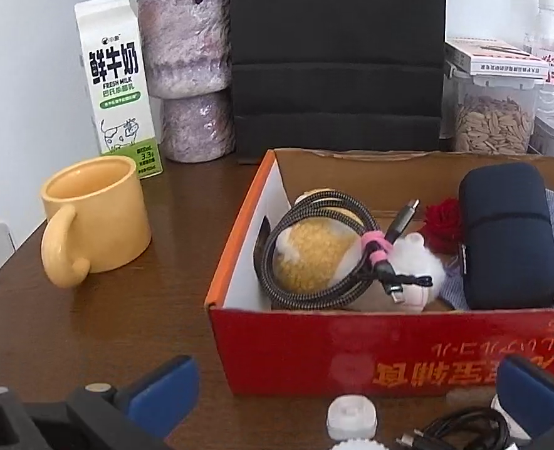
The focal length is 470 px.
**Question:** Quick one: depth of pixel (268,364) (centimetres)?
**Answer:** 25.2

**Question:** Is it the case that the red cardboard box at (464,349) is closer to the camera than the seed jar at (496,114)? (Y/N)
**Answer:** Y

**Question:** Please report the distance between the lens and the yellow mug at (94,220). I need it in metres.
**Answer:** 0.380

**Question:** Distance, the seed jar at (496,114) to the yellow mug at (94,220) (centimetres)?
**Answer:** 45.7

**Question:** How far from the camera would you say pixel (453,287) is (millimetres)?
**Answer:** 328

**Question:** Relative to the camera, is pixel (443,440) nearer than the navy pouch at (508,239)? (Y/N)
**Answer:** Y

